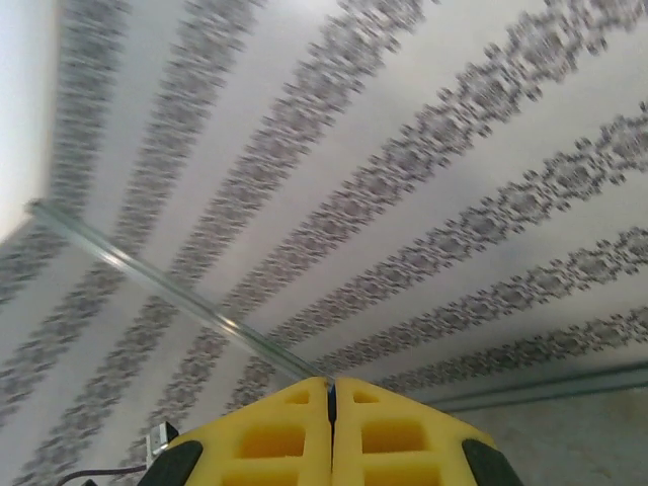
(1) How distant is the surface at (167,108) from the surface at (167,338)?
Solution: It comes to 52.0cm.
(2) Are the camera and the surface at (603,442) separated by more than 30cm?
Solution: yes
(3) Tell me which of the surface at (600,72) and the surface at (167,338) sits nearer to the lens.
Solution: Pretty sure it's the surface at (600,72).
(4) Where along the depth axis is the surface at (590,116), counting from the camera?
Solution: Maybe 38.1cm.
